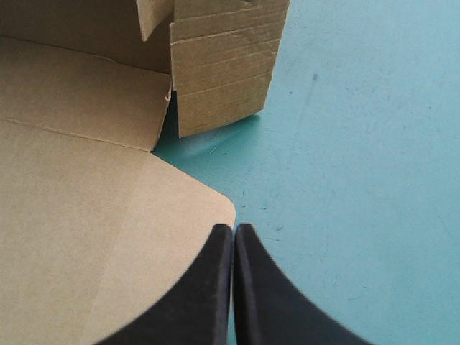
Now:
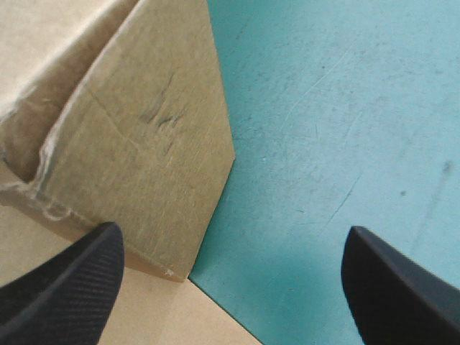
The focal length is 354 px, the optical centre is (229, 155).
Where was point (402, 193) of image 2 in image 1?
[290, 92]
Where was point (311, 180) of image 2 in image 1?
hidden
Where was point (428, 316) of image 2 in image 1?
on the gripper
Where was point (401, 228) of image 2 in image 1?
[292, 111]
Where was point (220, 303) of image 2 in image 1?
[177, 166]
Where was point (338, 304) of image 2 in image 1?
[258, 157]
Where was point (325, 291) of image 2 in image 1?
[249, 151]
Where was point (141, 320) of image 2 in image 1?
[117, 183]
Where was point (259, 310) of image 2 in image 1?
[205, 167]
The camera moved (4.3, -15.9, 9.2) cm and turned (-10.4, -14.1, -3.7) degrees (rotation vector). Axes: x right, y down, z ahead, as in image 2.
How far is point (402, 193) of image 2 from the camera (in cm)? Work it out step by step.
Same point in image 1: (290, 92)
Lens distortion: small
Without the rotation = (290, 92) rotated by (10.4, 14.1, 3.7) degrees = (399, 22)
Disparity in y = 22 − 193 = -171 px
Pixels from centre = 22 − 155 = -133 px
Depth = (focal length × move down − pixels from centre × move ahead) / disparity = (354 × (-15.9) − (-133) × 9.2) / (-171) = (-5628.6 − (-1223.6)) / (-171) = -4405 / (-171) = 25.8 cm
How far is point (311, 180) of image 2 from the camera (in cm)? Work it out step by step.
Same point in image 1: hidden, so can't triangulate
Depth by eye ≈ 27.0 cm
